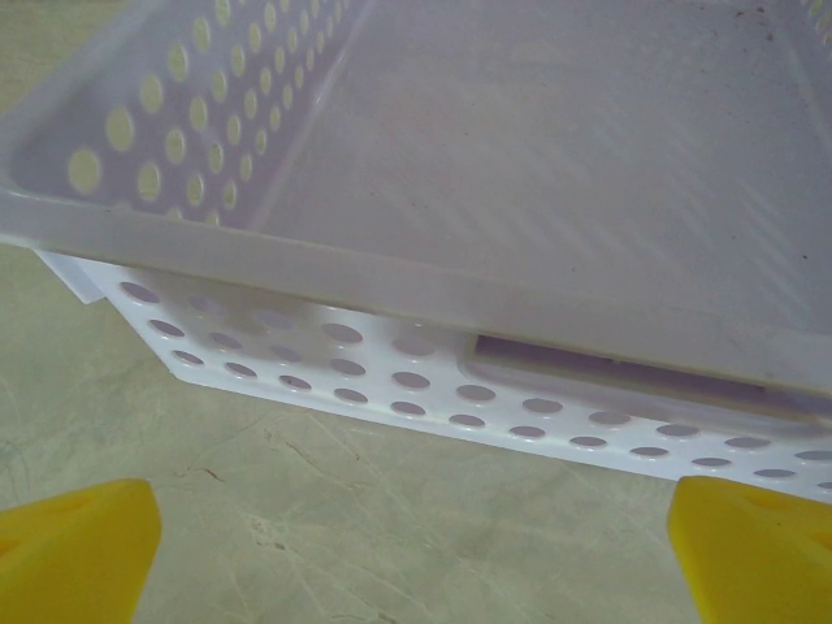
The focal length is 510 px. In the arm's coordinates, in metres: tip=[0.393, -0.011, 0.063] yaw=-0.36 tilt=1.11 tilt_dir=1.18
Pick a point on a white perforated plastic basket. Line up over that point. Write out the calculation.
White perforated plastic basket: at (593, 181)
Where the gripper would land: (402, 561)
Offset right in the image ~ 0.079 m
Offset up in the image ~ 0.142 m
Image right, in the arm's axes = (cos(yaw), sin(yaw)) = (cos(-0.36), sin(-0.36)) = (0.936, -0.352)
Image up, in the arm's axes = (-sin(yaw), cos(yaw)) = (0.352, 0.936)
Move = offset right * image right + offset up * image up = 0.079 * (0.936, -0.352) + 0.142 * (0.352, 0.936) = (0.124, 0.105) m
Target = tip + move = (0.393, -0.011) + (0.124, 0.105) = (0.517, 0.094) m
Length of the move = sqrt(0.124**2 + 0.105**2) = 0.162 m
Lined up to begin with (within 0.02 m)? 0.162 >= 0.02, so no
